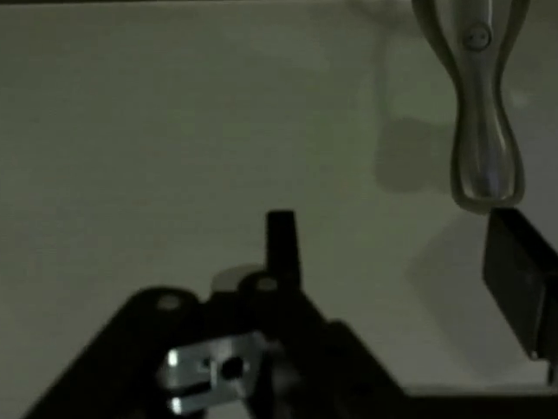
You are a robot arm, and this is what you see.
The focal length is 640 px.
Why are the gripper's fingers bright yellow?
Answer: They are black, not yellow.
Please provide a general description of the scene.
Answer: The photo shows a dimly lit, pale surface viewed from a gripper, whose dark parts and a metal bracket appear along the lower edge. A shiny object with a narrow middle and a rounded end extends into view from the top right. Soft shadows fall across the surface.
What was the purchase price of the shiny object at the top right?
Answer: The price of that object cannot be determined from the photo.
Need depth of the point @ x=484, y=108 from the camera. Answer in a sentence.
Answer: Along the camera's viewing axis, the point @ x=484, y=108 is 248 mm out.
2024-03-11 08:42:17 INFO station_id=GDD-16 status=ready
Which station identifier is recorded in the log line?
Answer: The recorded station identifier is GDD-16.
